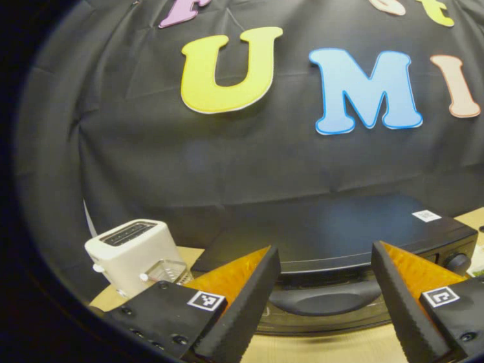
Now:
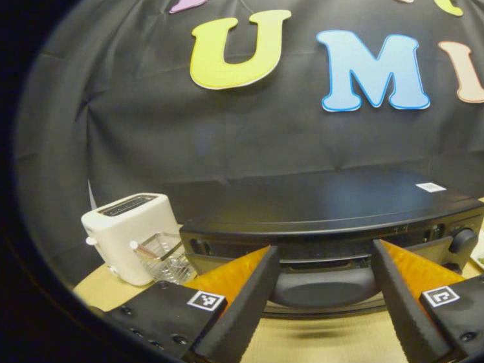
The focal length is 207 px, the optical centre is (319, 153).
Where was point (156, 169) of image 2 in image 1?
[151, 194]
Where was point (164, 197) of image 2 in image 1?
[162, 225]
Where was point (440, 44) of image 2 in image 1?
[432, 59]
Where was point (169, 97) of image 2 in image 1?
[161, 119]
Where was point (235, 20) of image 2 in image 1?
[225, 38]
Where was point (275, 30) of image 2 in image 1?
[267, 50]
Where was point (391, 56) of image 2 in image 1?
[383, 74]
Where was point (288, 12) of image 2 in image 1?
[279, 30]
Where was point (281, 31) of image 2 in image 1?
[273, 51]
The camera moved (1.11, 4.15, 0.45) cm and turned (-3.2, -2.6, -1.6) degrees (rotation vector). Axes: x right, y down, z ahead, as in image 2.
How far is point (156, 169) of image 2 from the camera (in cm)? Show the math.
Same point in image 1: (151, 194)
Lens distortion: too large to triangulate
Estimated depth ≈ 52.3 cm
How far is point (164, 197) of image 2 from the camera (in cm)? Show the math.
Same point in image 1: (162, 225)
Lens distortion: too large to triangulate
Estimated depth ≈ 37.8 cm
